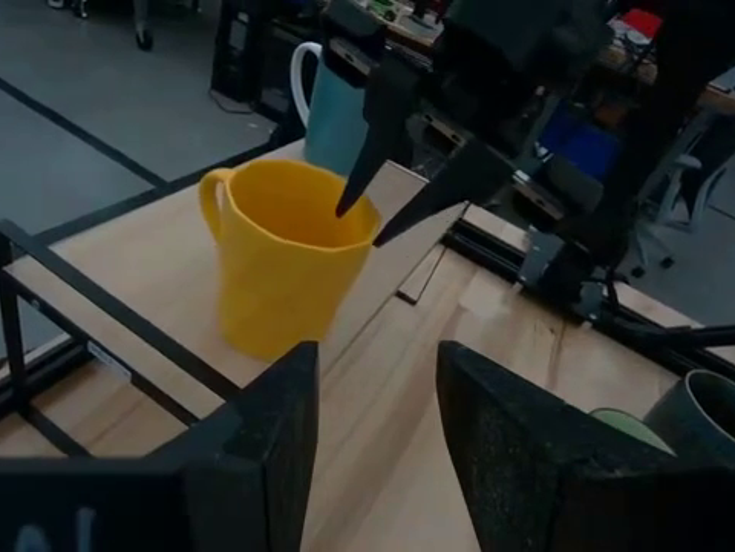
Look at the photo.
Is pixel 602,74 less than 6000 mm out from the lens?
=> yes
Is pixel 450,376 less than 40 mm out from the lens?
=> no
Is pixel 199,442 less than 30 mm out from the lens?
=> no
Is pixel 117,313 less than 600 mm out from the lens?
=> yes
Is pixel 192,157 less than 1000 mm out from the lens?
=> no
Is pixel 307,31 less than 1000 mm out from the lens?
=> no
